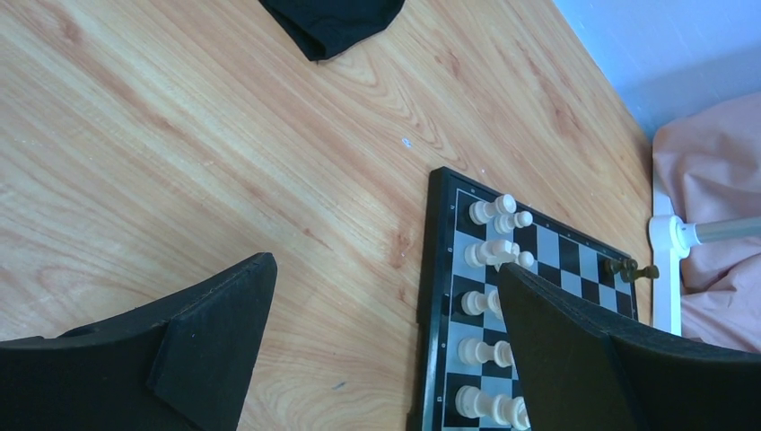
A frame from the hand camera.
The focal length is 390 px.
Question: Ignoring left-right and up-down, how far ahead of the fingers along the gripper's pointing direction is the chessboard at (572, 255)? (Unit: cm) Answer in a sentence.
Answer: The forward offset of the chessboard at (572, 255) from the gripper's fingertips along the gripper's axis is 12.4 centimeters.

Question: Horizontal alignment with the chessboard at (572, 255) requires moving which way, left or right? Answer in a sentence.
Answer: In this image, the chessboard at (572, 255) sits on the gripper's right.

